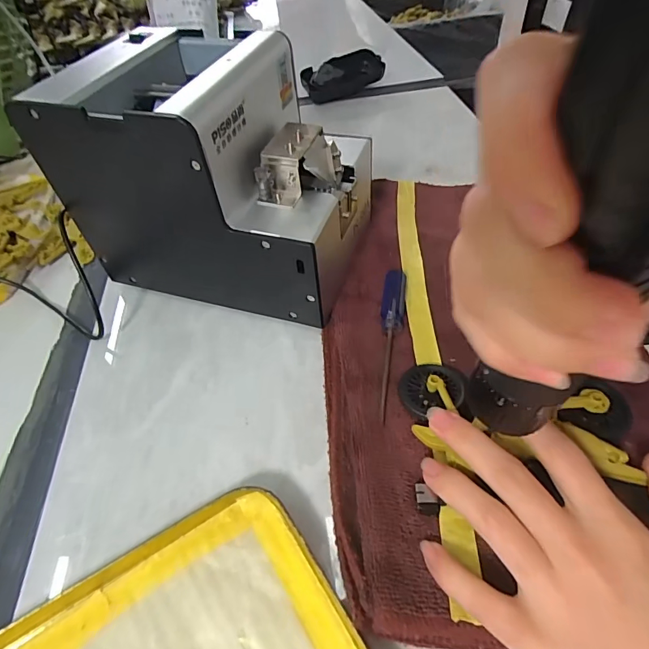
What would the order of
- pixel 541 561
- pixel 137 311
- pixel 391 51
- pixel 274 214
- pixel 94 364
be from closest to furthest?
pixel 541 561 → pixel 274 214 → pixel 94 364 → pixel 137 311 → pixel 391 51

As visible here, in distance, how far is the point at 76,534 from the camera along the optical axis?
22.1cm

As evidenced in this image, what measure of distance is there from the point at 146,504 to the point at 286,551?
8.3 centimetres

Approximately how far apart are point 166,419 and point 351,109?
472 mm

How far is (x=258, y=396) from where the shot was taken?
0.269 meters

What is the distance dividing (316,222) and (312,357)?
88mm

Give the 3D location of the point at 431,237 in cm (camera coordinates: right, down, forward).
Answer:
(8.7, -7.1, 34.3)

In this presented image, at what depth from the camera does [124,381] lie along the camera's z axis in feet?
0.920

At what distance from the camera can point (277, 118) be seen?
28.7 centimetres

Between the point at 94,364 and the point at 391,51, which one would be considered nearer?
the point at 94,364

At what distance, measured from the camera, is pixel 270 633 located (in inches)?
7.31

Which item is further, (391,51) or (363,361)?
(391,51)

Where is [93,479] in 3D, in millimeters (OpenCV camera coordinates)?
(-130, 88, 238)

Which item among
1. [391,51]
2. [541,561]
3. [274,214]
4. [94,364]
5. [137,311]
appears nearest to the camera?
[541,561]

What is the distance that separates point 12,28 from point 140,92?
35.5cm

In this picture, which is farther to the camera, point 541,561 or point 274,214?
point 274,214

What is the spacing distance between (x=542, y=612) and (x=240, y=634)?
12.6cm

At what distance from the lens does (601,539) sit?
168 mm

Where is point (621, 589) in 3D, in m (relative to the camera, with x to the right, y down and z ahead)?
(0.110, 0.098, 0.157)

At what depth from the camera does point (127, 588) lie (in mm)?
198

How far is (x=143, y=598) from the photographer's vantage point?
19.5cm

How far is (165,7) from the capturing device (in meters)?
0.410

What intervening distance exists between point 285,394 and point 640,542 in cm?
18.6
